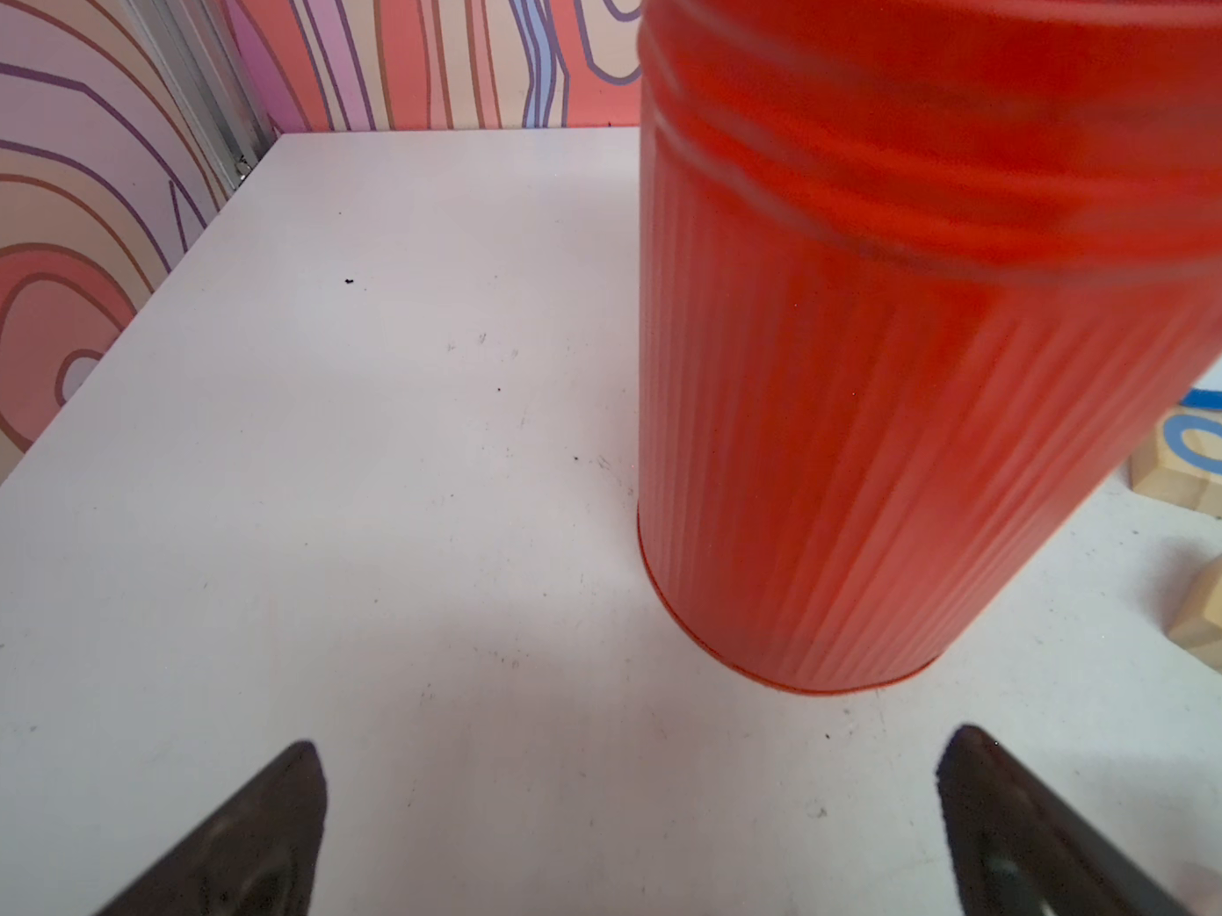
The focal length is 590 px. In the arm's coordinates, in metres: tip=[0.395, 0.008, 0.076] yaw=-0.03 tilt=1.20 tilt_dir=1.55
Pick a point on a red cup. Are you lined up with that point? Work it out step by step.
Red cup: pixel (950, 336)
Spot straight below the gripper: (615, 855)
Error right in the image ≈ 0.042 m
Error up in the image ≈ 0.028 m
Image right, in the arm's axes = (cos(yaw), sin(yaw)) = (cos(-0.03), sin(-0.03)) = (1.000, -0.030)
Image up, in the arm's axes = (-sin(yaw), cos(yaw)) = (0.030, 1.000)
Move = error right × image right + error up × image up = 0.042 × (1.000, -0.030) + 0.028 × (0.030, 1.000) = (0.043, 0.027) m
New position = tip + move = (0.395, 0.008) + (0.043, 0.027) = (0.438, 0.035) m
Distance to move = √(0.043² + 0.027²) = 0.051 m
Lined up (within 0.02 m)? 0.051 ≥ 0.02, so no
